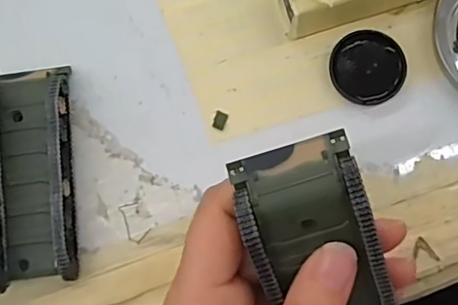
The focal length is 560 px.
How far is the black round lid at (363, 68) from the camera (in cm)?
26.8
